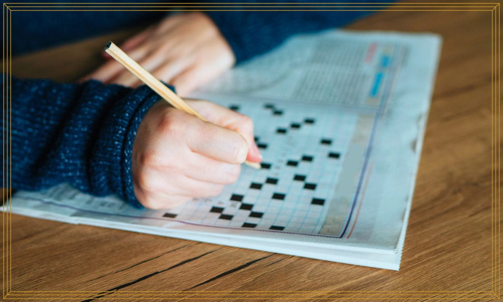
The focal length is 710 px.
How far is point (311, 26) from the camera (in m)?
0.804
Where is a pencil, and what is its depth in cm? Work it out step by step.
Location: (155, 85)
Edge pixels: (106, 45), (258, 168)
Size in pixels = √((258 − 106)² + (168 − 45)²) = 196 px
Real size ≈ 15.1 cm
Depth = focal length × real size / size in pixels = 710 × 15.1 / 196 = 54.7 cm
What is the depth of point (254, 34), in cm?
77.4
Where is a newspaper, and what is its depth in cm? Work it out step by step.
Location: (307, 154)
Edge pixels: (14, 212), (431, 94)
Size in pixels = √((431 − 14)² + (212 − 94)²) = 433 px
Real size ≈ 38.3 cm
Depth = focal length × real size / size in pixels = 710 × 38.3 / 433 = 62.8 cm
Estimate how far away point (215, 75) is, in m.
0.765
